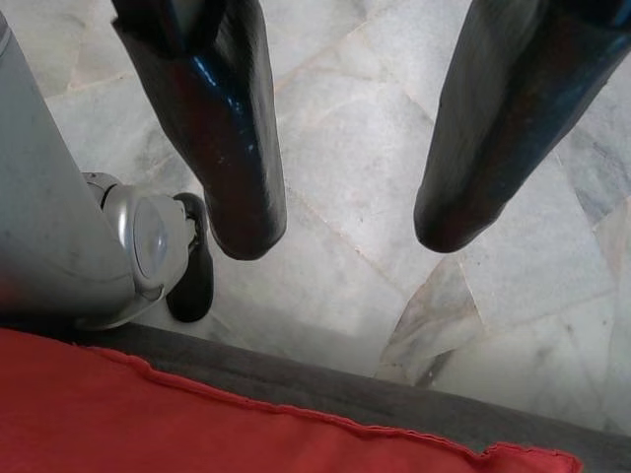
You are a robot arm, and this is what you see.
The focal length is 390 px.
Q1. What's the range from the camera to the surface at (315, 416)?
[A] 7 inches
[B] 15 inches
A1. A

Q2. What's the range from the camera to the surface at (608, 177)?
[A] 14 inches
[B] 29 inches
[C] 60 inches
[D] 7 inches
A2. B

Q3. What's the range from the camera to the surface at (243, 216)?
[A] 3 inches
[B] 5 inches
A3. A

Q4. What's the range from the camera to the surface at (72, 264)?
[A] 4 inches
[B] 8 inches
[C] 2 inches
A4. B

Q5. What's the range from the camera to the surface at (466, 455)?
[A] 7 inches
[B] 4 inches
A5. A

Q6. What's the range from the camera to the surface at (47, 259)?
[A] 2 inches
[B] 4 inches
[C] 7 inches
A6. C

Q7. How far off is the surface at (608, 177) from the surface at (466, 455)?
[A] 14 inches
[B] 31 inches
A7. B

